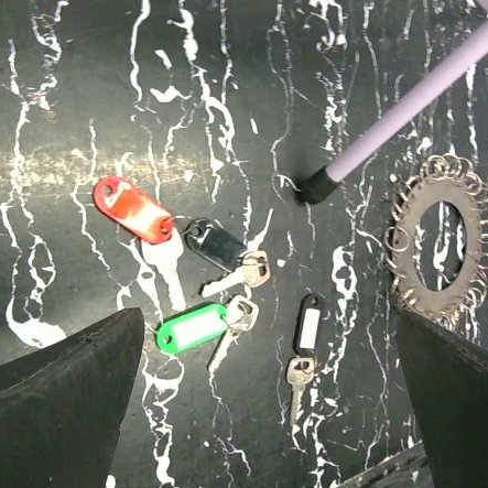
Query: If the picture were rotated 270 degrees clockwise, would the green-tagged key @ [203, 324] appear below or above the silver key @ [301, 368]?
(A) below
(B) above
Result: (A) below
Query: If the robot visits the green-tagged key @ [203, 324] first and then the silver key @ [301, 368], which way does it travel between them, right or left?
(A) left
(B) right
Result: (B) right
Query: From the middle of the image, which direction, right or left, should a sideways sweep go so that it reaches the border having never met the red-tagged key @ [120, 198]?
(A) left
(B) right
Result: (B) right
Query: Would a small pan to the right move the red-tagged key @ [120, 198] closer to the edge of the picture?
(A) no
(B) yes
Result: (B) yes
